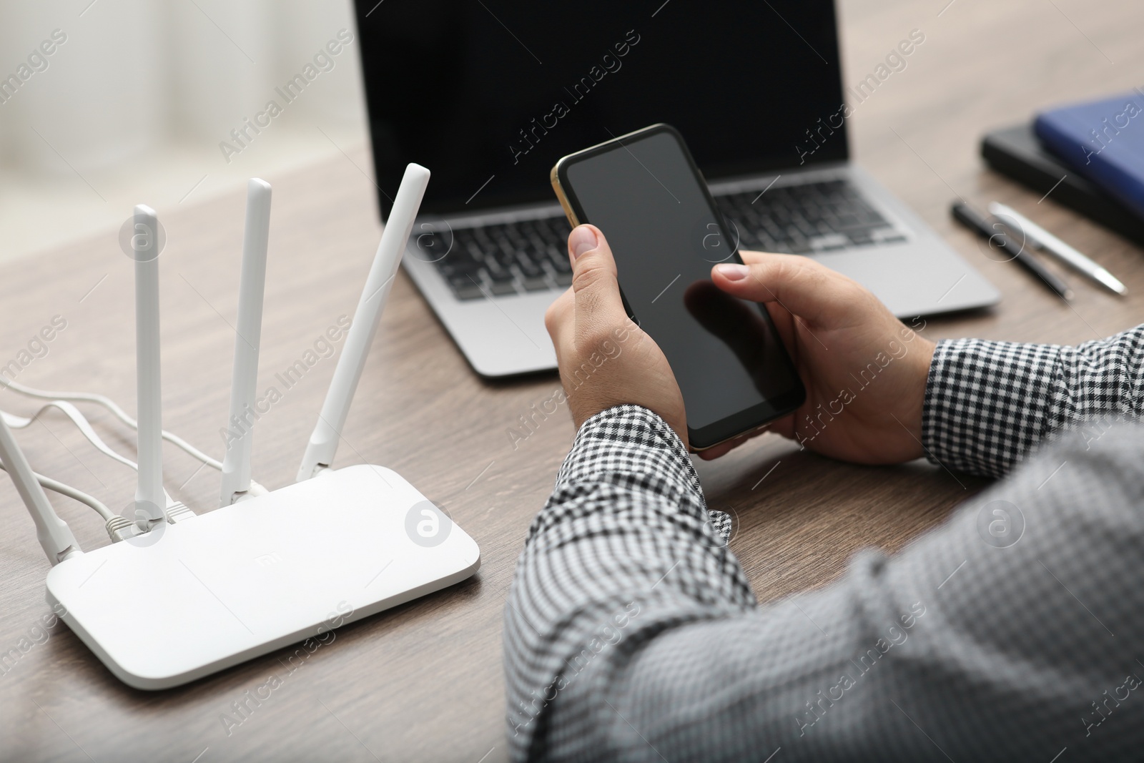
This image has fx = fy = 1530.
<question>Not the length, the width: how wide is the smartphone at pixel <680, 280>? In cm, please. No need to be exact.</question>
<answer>Around 6 cm, I'd say.</answer>
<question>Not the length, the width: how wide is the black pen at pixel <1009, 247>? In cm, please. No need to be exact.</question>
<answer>Around 1 cm, I'd say.</answer>
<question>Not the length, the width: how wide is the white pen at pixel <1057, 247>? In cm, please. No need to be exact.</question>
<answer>Around 1 cm, I'd say.</answer>
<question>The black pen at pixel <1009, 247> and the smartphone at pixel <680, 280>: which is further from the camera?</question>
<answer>Farther: the black pen</answer>
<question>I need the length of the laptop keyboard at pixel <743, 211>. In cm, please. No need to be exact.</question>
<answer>It's about 27 cm long.</answer>
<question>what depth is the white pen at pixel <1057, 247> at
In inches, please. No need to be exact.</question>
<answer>37 in or so.</answer>
